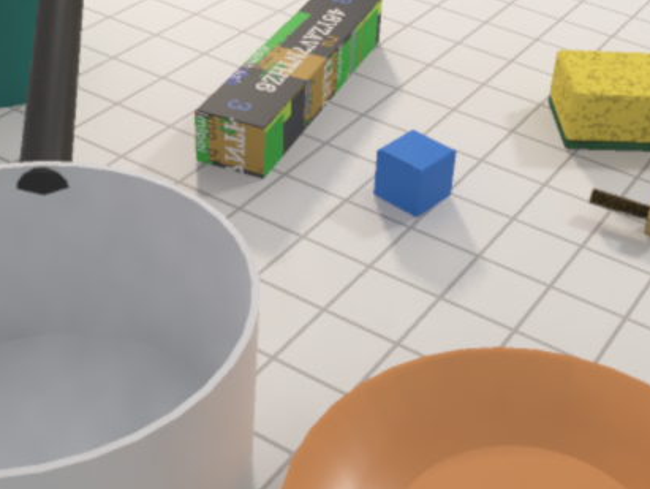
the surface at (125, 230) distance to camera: 48.7cm
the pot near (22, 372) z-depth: 50.5cm
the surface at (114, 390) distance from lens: 49.8cm
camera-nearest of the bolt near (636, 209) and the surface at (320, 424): the surface at (320, 424)
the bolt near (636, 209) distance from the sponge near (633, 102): 8.5cm
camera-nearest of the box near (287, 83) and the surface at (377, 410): the surface at (377, 410)
